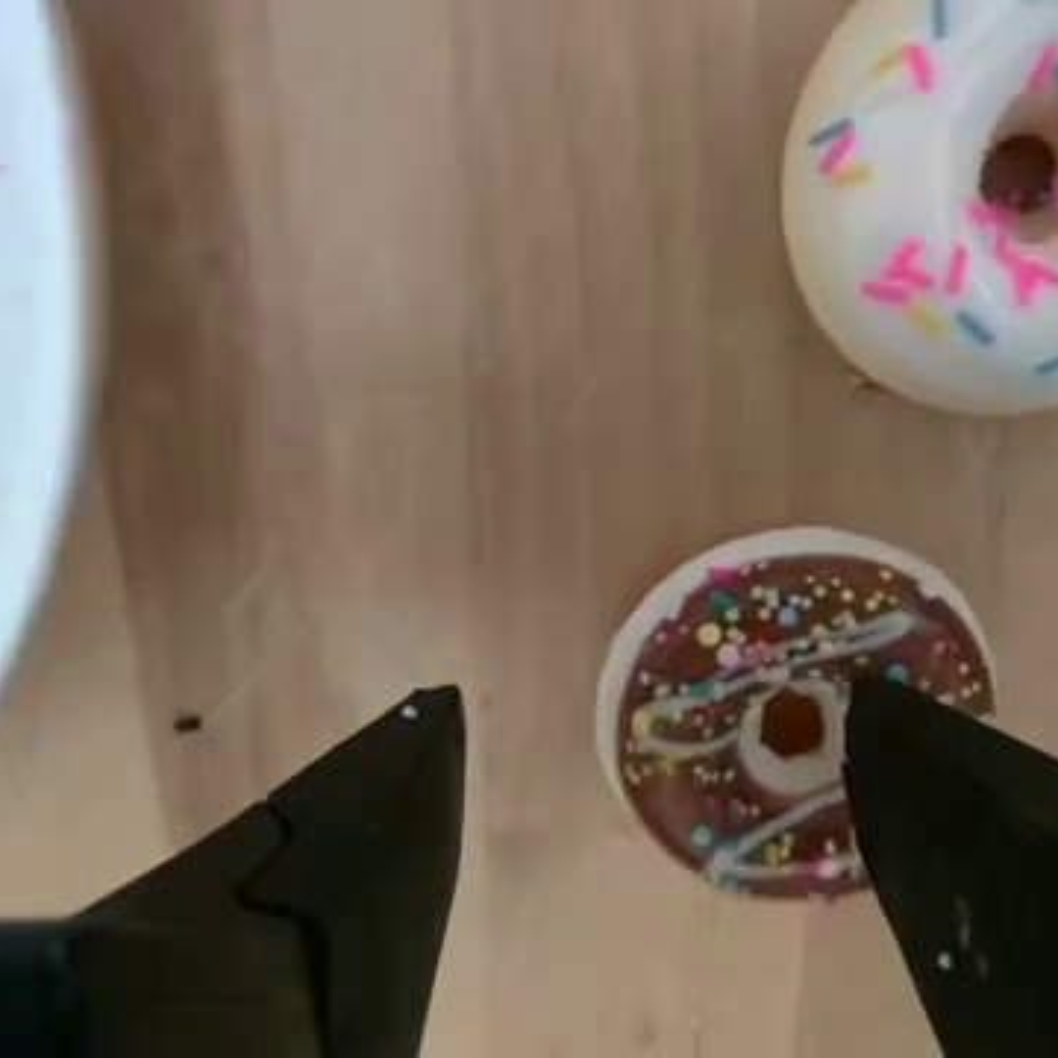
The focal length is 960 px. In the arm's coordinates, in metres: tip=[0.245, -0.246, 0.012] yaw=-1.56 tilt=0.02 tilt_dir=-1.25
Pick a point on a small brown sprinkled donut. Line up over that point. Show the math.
Small brown sprinkled donut: at (789, 721)
Going straight down, the gripper lands at: (645, 701)
Offset right in the picture: about 0.017 m
Offset up in the picture: about -0.003 m
Picture right, in the arm's axes = (cos(yaw), sin(yaw)) = (cos(-1.56), sin(-1.56)) = (0.011, -1.000)
Picture up, in the arm's axes = (-sin(yaw), cos(yaw)) = (1.000, 0.011)
Move = offset right * picture right + offset up * picture up = 0.017 * (0.011, -1.000) + (-0.003) * (1.000, 0.011) = (-0.003, -0.017) m
Goal = tip + move = (0.245, -0.246) + (-0.003, -0.017) = (0.242, -0.263) m
Length of the move = sqrt((-0.003)^2 + (-0.017)^2) = 0.017 m
Lined up to begin with (within 0.02 m)? 0.017 < 0.02, so yes
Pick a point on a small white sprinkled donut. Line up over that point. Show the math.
Small white sprinkled donut: at (1053, 177)
Going straight down, the gripper lands at: (645, 701)
Offset right in the picture: about 0.045 m
Offset up in the picture: about 0.057 m
Picture right, in the arm's axes = (cos(yaw), sin(yaw)) = (cos(-1.56), sin(-1.56)) = (0.011, -1.000)
Picture up, in the arm's axes = (-sin(yaw), cos(yaw)) = (1.000, 0.011)
Move = offset right * picture right + offset up * picture up = 0.045 * (0.011, -1.000) + 0.057 * (1.000, 0.011) = (0.057, -0.044) m
Goal = tip + move = (0.245, -0.246) + (0.057, -0.044) = (0.302, -0.290) m
Length of the move = sqrt(0.057^2 + (-0.044)^2) = 0.072 m
Lined up to begin with (within 0.02 m)? 0.072 >= 0.02, so no
